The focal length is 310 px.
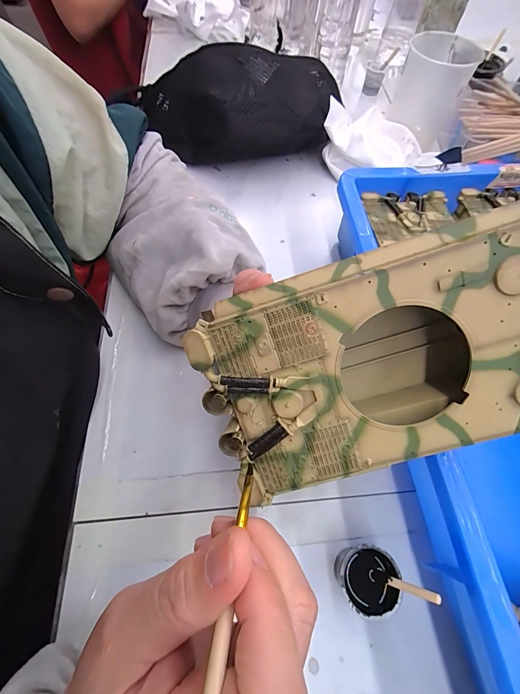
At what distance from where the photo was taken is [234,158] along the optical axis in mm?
415

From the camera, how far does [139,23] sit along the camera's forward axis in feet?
2.351

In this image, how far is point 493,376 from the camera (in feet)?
0.440

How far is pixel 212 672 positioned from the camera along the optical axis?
0.079m

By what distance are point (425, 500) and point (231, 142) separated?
40.5 centimetres

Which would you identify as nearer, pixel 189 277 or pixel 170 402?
pixel 189 277

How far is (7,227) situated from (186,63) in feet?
1.125

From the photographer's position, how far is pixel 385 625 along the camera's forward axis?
0.206 m

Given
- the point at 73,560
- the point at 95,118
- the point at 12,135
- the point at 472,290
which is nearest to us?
the point at 472,290

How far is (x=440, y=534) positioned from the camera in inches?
8.89

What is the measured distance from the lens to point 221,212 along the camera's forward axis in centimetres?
27.2

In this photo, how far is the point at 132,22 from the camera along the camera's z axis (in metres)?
0.714

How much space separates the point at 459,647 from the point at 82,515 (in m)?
0.271

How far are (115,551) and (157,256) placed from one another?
223mm

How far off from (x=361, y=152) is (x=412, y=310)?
1.024 ft

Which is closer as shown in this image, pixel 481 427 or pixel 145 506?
pixel 481 427

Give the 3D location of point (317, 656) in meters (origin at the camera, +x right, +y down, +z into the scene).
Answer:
(0.037, 0.197, 0.197)

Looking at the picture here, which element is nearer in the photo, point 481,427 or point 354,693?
point 481,427

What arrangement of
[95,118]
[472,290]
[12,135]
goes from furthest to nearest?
[95,118], [12,135], [472,290]

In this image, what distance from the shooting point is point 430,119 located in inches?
17.83

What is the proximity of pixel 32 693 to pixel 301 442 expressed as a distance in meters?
0.173

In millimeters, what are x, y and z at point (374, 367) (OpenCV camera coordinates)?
(64, 12, 172)

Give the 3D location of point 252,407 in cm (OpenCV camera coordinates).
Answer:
(-0.3, 2.8, 14.0)
